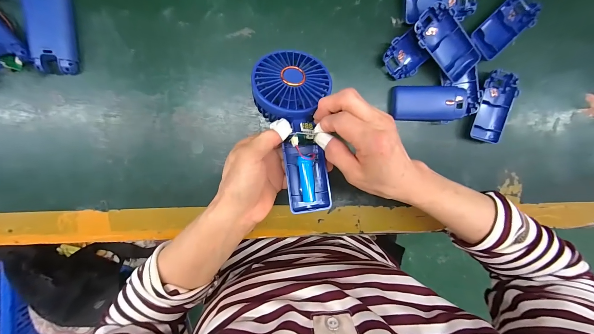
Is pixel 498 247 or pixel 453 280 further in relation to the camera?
pixel 453 280

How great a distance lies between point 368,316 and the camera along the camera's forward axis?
0.226 meters

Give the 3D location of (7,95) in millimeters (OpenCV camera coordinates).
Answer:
(-352, -87, 305)

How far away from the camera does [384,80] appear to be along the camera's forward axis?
33.7 cm

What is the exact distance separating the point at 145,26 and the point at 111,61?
0.060 meters

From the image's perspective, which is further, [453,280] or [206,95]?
[453,280]

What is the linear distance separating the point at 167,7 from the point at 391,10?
279 mm

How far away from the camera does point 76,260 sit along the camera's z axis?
51.9 cm

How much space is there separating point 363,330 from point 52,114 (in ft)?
1.368

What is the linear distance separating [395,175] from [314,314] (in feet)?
0.488

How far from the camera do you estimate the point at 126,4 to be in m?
0.297

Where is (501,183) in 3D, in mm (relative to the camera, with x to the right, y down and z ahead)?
(302, 24, 371)

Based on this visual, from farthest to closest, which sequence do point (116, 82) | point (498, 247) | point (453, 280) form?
point (453, 280) > point (116, 82) > point (498, 247)

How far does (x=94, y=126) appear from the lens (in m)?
0.309

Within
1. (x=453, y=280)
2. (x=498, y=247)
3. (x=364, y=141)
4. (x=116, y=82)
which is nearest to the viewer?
(x=364, y=141)

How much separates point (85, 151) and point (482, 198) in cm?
46.4

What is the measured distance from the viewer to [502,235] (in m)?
0.251

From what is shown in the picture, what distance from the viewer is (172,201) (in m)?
0.321

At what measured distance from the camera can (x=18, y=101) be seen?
0.305 meters

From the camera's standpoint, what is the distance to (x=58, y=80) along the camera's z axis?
30.3 cm

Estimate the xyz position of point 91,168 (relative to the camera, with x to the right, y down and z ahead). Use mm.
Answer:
(-259, 1, 318)

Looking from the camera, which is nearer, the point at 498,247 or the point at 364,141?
the point at 364,141

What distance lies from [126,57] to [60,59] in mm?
67
